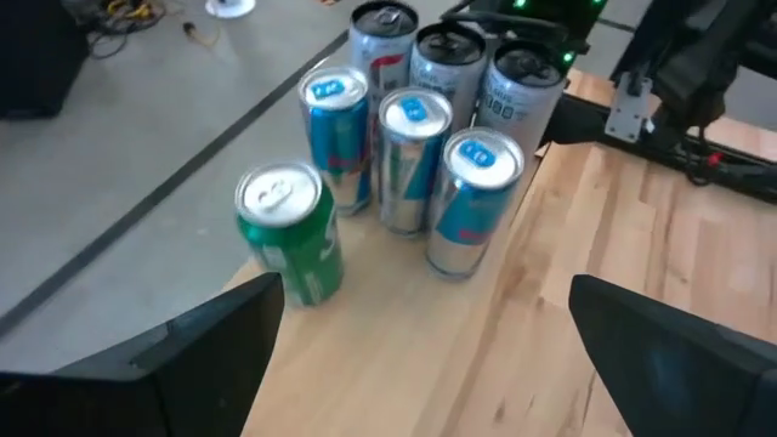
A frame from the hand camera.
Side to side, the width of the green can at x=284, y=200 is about 0.058 meters.
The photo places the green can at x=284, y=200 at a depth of 0.249 meters.
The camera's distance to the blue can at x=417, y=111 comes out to 0.282 meters.
